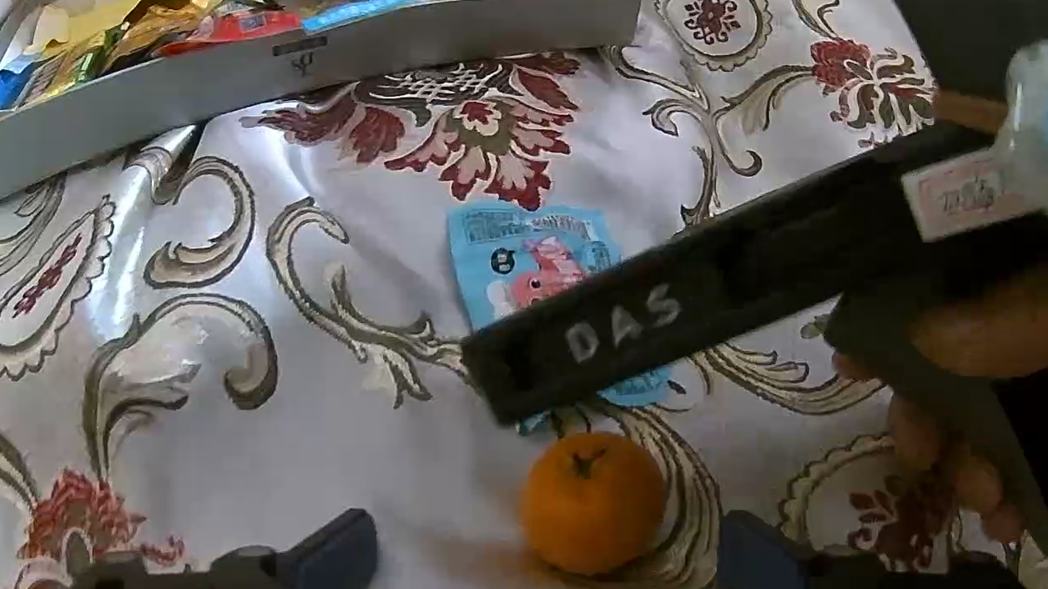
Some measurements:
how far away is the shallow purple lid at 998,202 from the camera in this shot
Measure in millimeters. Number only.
shallow purple lid not visible
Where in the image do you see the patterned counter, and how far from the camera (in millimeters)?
209,289, 169 millimetres
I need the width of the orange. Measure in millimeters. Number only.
36
